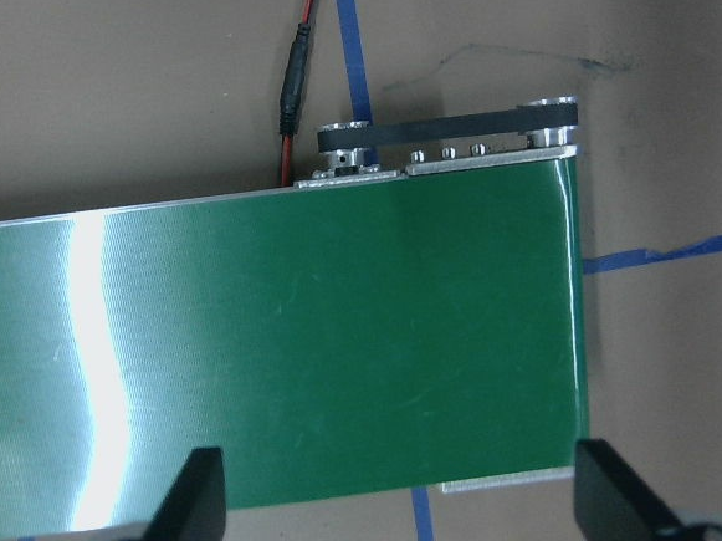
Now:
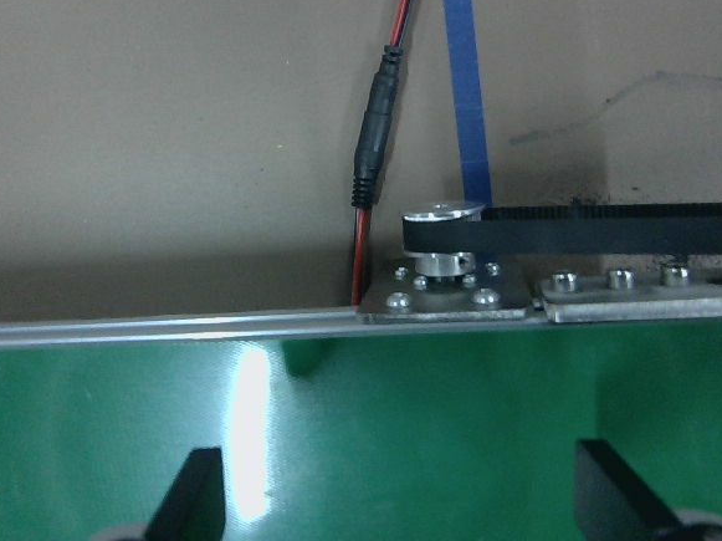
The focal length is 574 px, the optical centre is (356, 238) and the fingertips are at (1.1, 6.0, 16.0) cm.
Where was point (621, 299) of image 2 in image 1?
[448, 160]
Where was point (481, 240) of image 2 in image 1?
[369, 138]
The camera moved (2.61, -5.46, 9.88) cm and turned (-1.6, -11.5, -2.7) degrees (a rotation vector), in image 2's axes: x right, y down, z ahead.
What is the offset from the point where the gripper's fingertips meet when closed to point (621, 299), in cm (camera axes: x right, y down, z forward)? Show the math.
Match in image 1: (448, 160)
Lens distortion: small
Without the rotation = (448, 160) rotated by (1.6, 11.5, 2.7) degrees = (577, 146)
Disparity in y = 146 - 299 = -153 px
Pixels from centre = 146 - 238 = -92 px
Depth = (focal length * move down - pixels from centre * move ahead) / disparity = (574 * (-5.46) - (-92) * 9.88) / (-153) = (-3134.04 - (-908.96)) / (-153) = -2225.08 / (-153) = 14.5 cm
Right of the camera = (x - centre x) * depth / focal length = (621 - 356) * 14.5 / 574 = 6.7 cm
Down from the camera = (y - centre y) * depth / focal length = (299 - 238) * 14.5 / 574 = 1.5 cm
From the fingertips = (right, down, depth) - fingertips = (6.7, 1.5, 14.5) - (1.1, 6.0, 16.0) = (5.6, -4.5, -1.5) cm
Between the fingers? no
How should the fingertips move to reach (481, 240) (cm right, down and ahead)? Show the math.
Match in image 1: (369, 138)
Lens distortion: small
Without the rotation = (369, 138) rotated by (1.6, 11.5, 2.7) degrees = (492, 122)
Disparity in y = 122 - 240 = -118 px
Pixels from centre = 122 - 238 = -116 px
Depth = (focal length * move down - pixels from centre * move ahead) / disparity = (574 * (-5.46) - (-116) * 9.88) / (-118) = (-3134.04 - (-1146.08)) / (-118) = -1987.96 / (-118) = 16.8 cm
Right of the camera = (x - centre x) * depth / focal length = (481 - 356) * 16.8 / 574 = 3.7 cm
Down from the camera = (y - centre y) * depth / focal length = (240 - 238) * 16.8 / 574 = 0.1 cm
From the fingertips = (right, down, depth) - fingertips = (3.7, 0.1, 16.8) - (1.1, 6.0, 16.0) = (2.6, -5.9, 0.8) cm
Between the fingers? no
